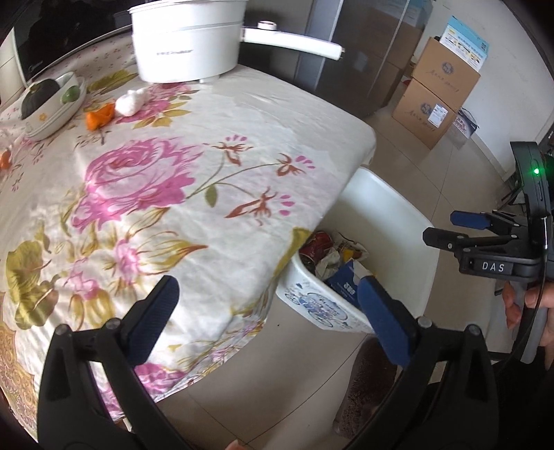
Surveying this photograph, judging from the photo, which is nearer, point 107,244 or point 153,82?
point 107,244

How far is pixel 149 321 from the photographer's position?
7.2cm

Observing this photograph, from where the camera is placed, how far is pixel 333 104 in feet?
1.83

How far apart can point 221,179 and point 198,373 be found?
268 mm

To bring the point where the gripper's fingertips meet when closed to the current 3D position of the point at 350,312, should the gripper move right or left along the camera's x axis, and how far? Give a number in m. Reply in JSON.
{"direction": "right", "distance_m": 0.096}

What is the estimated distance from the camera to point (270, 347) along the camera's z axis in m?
0.40

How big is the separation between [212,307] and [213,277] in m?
0.03

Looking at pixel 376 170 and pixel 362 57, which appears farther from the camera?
pixel 376 170

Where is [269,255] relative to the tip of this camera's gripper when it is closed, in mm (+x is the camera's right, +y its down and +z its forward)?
(1, -3, 47)

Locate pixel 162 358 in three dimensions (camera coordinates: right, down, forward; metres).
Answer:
(-0.087, 0.116, 0.133)

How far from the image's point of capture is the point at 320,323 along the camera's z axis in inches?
15.68

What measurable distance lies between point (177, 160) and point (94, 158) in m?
0.13

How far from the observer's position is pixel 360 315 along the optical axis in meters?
0.21

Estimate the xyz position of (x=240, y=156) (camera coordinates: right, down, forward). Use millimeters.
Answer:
(-31, -70, 234)

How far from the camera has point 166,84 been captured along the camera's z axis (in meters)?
0.31

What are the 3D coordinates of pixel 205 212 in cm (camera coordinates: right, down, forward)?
(-5.8, -0.6, 19.2)

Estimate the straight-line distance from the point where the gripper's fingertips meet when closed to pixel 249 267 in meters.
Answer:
0.04

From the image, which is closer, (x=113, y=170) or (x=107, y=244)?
(x=107, y=244)

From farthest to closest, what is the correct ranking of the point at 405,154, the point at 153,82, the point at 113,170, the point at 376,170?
the point at 405,154 > the point at 376,170 > the point at 153,82 > the point at 113,170

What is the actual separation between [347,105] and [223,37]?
517mm

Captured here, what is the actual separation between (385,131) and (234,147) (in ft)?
3.21

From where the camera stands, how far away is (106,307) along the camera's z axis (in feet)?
0.45

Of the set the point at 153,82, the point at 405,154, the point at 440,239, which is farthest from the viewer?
the point at 405,154

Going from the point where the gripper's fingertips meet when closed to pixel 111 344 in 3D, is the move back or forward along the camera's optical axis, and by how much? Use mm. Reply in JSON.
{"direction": "back", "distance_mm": 81}

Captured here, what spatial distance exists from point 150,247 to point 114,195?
83 millimetres

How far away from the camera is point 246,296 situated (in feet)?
0.53

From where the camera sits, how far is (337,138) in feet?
0.92
